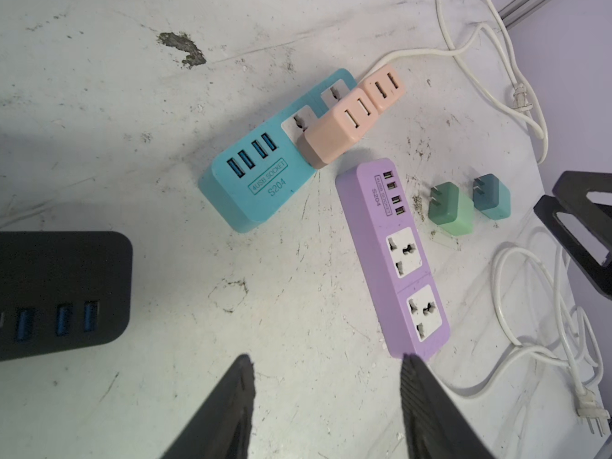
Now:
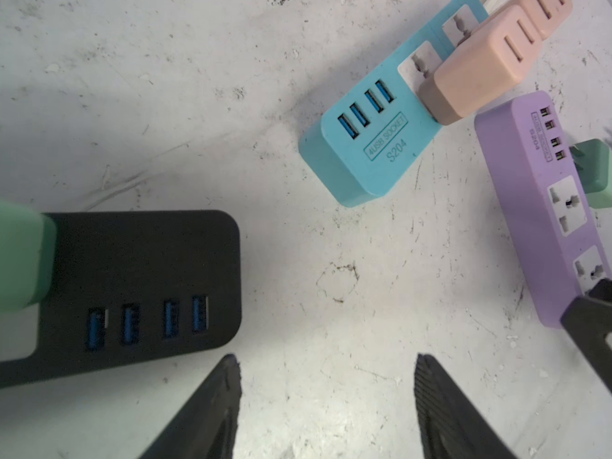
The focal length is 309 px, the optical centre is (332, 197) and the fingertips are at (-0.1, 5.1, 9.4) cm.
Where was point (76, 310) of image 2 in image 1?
out of view
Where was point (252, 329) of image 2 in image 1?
[144, 335]
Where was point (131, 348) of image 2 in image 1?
[23, 344]
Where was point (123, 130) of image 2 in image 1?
[32, 165]
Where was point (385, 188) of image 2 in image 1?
[265, 218]
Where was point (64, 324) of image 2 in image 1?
out of view
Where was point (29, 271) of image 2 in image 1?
out of view
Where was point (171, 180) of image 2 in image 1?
[76, 208]
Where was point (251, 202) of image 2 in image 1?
[151, 228]
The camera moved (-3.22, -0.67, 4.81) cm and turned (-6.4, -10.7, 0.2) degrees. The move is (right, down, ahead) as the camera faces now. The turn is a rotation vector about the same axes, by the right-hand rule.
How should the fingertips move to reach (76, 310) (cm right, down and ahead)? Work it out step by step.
In image 1: out of view, so can't triangulate
Depth ≈ 9.9 cm
Right of the camera ≈ -8.2 cm
Down from the camera ≈ 3.4 cm
Offset = (right, down, depth) − fingertips = (-8.2, 3.4, 9.9) − (-0.1, 5.1, 9.4) = (-8.1, -1.7, 0.5) cm
Between the fingers? no
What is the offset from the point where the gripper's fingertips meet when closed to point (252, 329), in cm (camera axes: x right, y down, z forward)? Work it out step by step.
In image 1: (144, 335)
Lens distortion: small
Corrected for the turn = (144, 335) rotated by (6.4, 10.7, -0.2) degrees = (222, 286)
Shift in y = 286 − 329 = -43 px
Pixels from centre = 286 − 197 = 89 px
Depth = (focal length × move down − pixels from centre × move ahead) ÷ shift = (309 × (-0.67) − 89 × 4.81) ÷ (-43) = (-207.03 − 428.09) ÷ (-43) = -635.12 ÷ (-43) = 14.8 cm
Right of the camera ≈ -3.8 cm
Down from the camera ≈ 5.9 cm
Offset = (right, down, depth) − fingertips = (-3.8, 5.9, 14.8) − (-0.1, 5.1, 9.4) = (-3.7, 0.8, 5.4) cm
Between the fingers? no
